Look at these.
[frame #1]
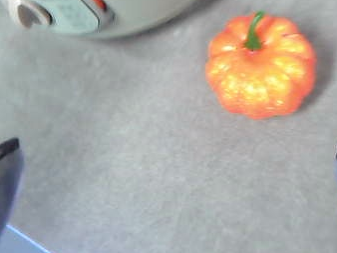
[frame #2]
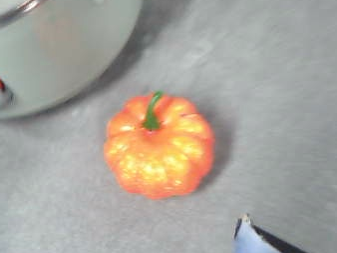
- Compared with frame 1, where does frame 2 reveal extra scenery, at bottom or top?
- top
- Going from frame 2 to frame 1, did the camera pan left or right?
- left
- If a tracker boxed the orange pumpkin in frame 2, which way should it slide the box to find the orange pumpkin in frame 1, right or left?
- right
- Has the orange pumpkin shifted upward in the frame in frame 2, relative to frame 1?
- no
